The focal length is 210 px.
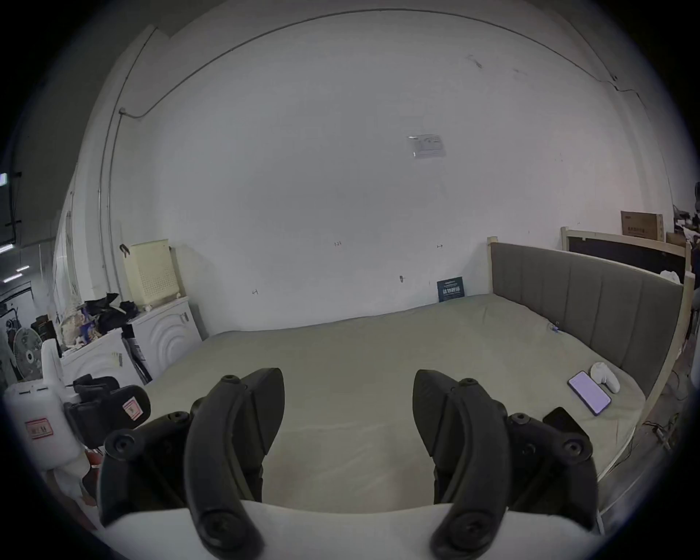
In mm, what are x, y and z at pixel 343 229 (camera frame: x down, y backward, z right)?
(-302, -1194, -37)

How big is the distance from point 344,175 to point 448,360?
1096 mm

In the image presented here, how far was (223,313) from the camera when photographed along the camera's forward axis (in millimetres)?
1389

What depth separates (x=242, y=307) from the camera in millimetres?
1358

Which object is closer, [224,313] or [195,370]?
[195,370]

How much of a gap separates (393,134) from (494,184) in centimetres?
72.8

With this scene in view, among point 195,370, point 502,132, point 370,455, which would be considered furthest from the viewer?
point 502,132

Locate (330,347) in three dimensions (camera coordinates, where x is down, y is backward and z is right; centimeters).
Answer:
(31.3, -93.2, -9.0)

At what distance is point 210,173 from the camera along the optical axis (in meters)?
1.18

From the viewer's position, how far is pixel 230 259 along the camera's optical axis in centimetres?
129.6

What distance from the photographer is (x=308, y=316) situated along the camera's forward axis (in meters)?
1.31

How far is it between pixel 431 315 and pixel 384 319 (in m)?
0.27

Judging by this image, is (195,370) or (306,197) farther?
(306,197)

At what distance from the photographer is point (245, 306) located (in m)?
1.35

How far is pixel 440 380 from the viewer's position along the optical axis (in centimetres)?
8.7

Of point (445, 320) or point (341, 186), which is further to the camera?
point (341, 186)

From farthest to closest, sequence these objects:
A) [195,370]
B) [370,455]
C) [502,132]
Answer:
[502,132] > [195,370] > [370,455]

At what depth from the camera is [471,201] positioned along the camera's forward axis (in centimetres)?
108.7

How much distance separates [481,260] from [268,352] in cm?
136.1

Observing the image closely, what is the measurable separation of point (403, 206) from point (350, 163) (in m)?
0.41

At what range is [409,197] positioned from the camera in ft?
3.69

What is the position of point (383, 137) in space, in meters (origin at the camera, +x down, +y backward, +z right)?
(-0.872, -1.060, 0.202)

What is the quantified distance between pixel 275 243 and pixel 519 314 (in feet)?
4.54
